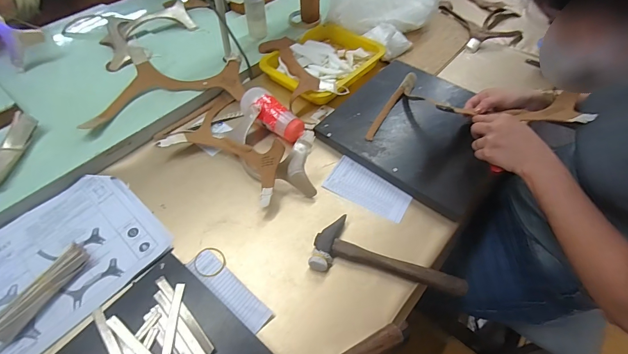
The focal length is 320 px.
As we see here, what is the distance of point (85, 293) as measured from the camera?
440mm

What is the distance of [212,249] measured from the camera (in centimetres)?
48.2

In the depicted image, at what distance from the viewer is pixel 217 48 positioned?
32.17 inches

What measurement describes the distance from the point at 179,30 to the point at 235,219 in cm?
55.9

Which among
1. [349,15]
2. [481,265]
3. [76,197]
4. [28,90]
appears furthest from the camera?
[349,15]

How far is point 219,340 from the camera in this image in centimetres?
39.1

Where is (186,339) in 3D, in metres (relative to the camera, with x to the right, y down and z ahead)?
(-0.154, 0.196, 0.387)

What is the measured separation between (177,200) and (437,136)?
0.480 metres

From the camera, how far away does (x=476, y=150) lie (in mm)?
520

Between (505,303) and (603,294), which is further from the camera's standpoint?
(505,303)

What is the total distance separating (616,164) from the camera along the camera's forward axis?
409mm

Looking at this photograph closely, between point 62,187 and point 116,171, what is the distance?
0.082 metres

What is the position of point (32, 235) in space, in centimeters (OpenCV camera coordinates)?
(-42.8, 9.0, 48.5)

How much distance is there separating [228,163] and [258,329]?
29.6 cm

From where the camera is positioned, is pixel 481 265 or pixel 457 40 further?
pixel 457 40

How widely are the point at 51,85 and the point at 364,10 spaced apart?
2.441 ft

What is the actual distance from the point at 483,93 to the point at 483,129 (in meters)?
0.138

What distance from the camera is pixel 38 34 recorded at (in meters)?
0.693

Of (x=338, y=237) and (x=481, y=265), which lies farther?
(x=481, y=265)

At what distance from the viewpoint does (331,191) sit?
55.2cm

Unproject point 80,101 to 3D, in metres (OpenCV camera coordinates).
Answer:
(-0.490, -0.159, 0.671)

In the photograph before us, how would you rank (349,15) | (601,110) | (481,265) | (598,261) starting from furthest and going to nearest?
(349,15)
(481,265)
(601,110)
(598,261)

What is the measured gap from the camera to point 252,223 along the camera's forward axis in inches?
20.17
